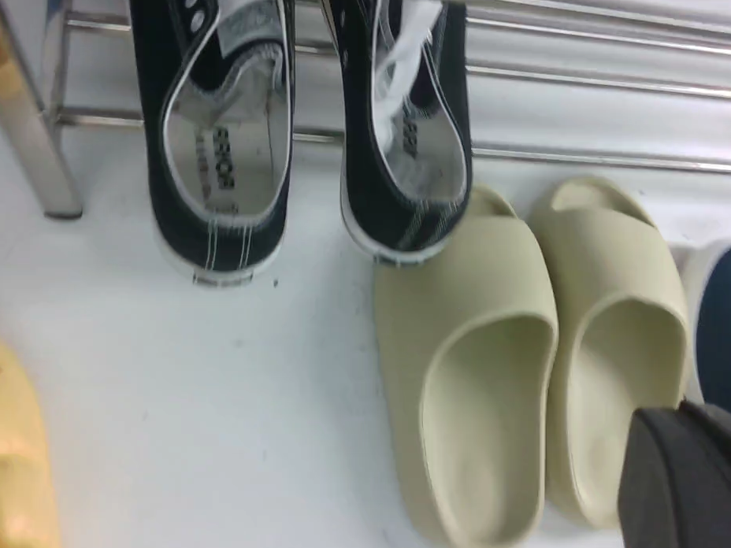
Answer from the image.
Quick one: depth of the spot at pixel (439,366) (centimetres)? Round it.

Its depth is about 46 cm.

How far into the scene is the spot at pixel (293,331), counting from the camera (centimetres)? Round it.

It's about 47 cm away.

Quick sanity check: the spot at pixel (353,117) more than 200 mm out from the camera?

yes

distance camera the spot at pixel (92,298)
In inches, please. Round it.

That's 18 in.

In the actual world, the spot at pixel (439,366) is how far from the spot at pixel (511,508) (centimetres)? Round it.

Around 10 cm, point to point.

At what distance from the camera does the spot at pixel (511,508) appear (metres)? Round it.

Approximately 0.45 m.

